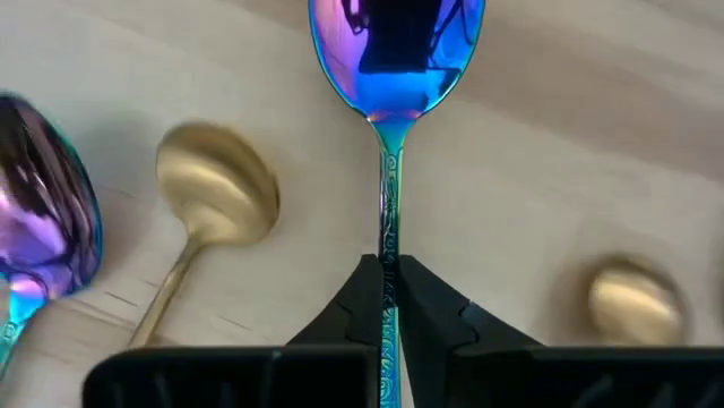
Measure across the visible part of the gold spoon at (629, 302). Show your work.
Physical size ≈ 3.2 cm
Endpoints: (588, 302), (681, 302)
Size in pixels = 681 - 588 = 93 px
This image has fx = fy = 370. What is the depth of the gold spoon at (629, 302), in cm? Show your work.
Depth = focal length · physical size / size in pixels = 370 · 3.2 / 93 = 12.7 cm
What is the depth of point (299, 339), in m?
0.06
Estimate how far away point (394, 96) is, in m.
0.09
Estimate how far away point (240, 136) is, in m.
0.12
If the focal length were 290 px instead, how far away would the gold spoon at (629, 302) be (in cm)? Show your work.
Depth = focal length · physical size / size in pixels = 290 · 3.2 / 93 = 10.0 cm
